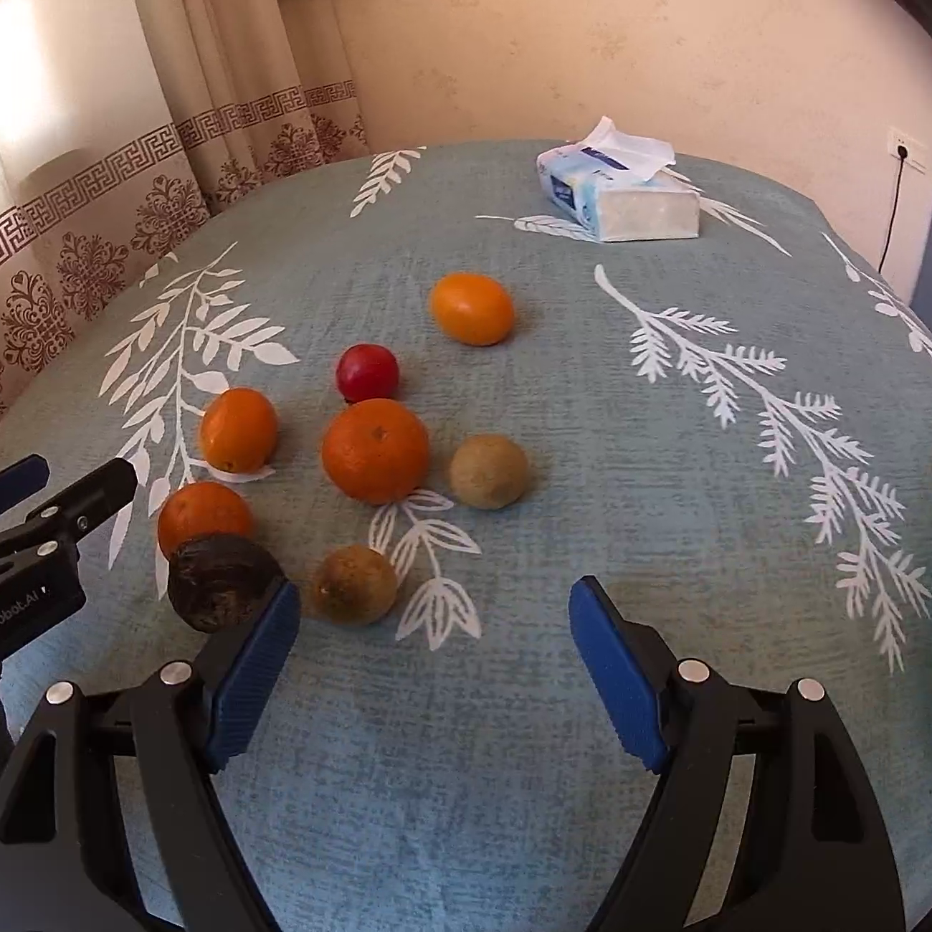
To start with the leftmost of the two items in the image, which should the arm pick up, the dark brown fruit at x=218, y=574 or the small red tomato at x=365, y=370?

The dark brown fruit.

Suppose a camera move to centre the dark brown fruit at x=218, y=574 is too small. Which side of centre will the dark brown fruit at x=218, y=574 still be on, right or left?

Left.

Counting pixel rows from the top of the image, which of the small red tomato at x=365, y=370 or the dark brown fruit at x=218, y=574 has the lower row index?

The small red tomato.

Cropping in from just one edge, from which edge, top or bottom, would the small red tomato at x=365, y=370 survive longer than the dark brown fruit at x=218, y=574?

Bottom.

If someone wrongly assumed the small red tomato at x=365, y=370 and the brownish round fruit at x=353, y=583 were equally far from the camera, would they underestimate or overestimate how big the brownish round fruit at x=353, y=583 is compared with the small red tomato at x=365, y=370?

Overestimate.

